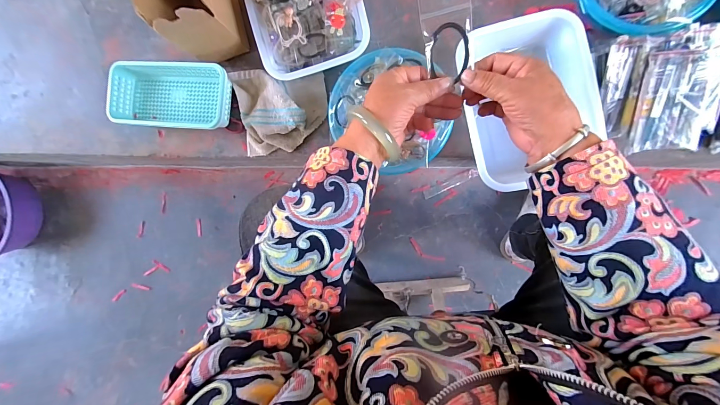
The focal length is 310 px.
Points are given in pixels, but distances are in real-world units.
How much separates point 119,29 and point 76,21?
0.113 metres

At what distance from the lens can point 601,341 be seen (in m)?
0.294

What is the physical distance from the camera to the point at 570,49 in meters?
0.537

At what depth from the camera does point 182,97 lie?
68.6 cm

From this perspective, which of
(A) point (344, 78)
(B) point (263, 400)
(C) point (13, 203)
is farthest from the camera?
(C) point (13, 203)

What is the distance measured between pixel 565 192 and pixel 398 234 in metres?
0.550

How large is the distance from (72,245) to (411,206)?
3.299 feet

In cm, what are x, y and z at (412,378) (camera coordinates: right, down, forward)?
(3.8, 12.6, 22.1)

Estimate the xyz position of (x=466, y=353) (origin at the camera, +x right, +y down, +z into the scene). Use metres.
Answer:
(0.083, 0.117, 0.239)

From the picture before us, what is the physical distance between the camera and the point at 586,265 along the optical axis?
285 millimetres

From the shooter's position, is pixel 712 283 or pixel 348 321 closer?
pixel 712 283

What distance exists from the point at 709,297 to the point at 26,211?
139.7cm

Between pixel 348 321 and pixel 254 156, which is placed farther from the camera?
pixel 254 156

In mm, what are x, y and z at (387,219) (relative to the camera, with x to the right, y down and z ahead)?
(73, 46, 823)

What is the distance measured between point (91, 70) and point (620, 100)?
1.088 metres

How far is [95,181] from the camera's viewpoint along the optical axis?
917mm

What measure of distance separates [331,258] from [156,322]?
0.907 meters

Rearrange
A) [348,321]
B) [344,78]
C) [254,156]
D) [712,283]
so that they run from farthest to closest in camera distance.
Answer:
[254,156] → [344,78] → [348,321] → [712,283]

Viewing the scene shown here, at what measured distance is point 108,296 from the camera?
92.8 cm

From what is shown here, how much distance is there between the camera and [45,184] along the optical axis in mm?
939

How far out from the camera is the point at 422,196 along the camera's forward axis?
0.812 m

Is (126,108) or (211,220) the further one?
(211,220)

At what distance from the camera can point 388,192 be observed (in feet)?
2.679
